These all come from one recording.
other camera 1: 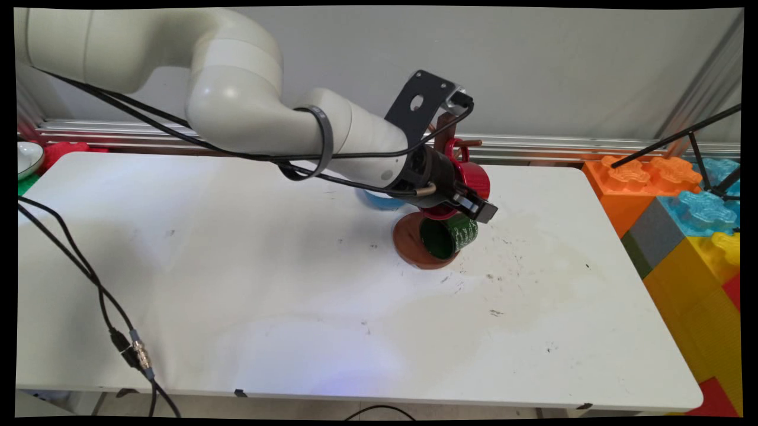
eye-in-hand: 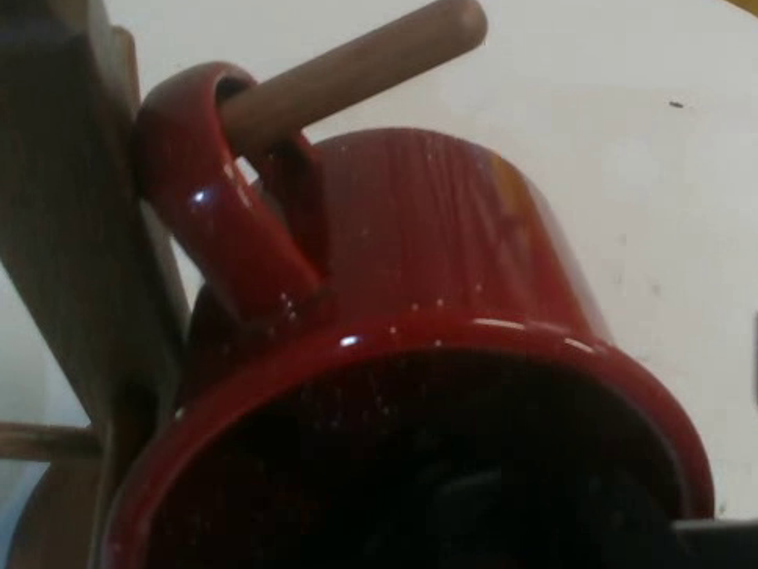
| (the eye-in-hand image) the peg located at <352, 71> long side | 4.5 cm. |
